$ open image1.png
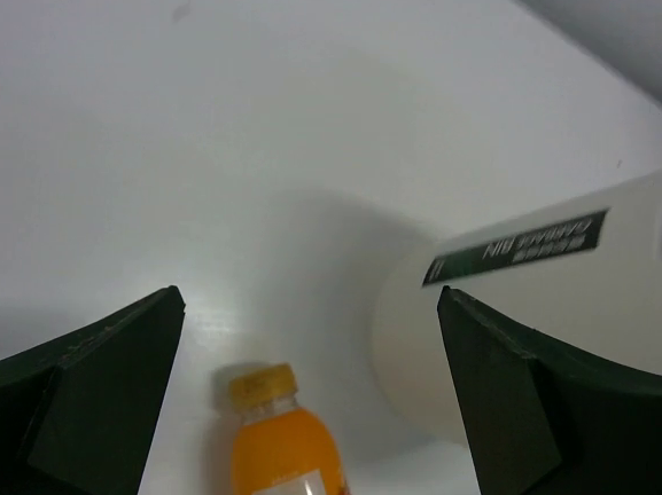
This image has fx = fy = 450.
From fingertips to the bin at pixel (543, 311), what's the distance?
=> 12.7cm
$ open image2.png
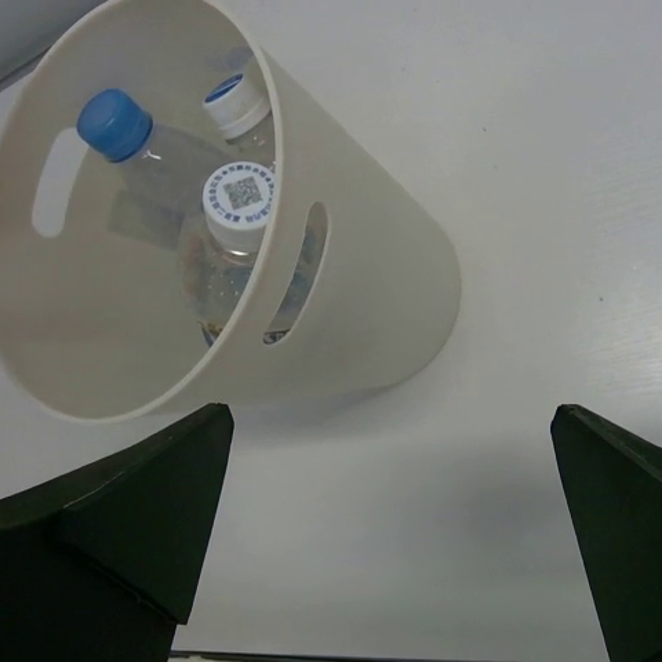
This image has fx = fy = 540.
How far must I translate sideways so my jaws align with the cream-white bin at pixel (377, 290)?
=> Left: 0.8cm
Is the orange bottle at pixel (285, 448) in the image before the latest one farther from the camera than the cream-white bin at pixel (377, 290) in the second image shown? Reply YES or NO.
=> NO
